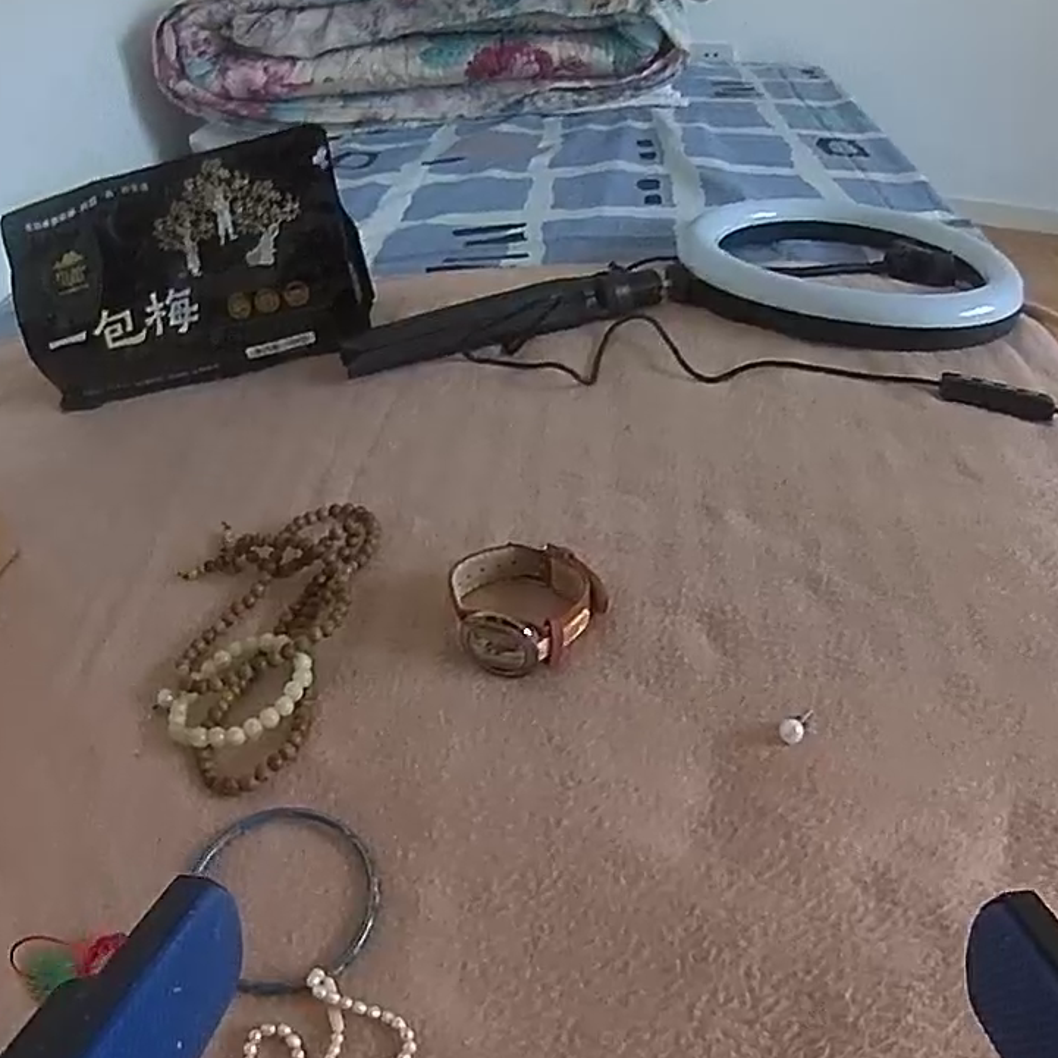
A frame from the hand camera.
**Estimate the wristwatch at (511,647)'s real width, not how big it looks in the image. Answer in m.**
0.06 metres.

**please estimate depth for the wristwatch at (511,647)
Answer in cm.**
34 centimetres.

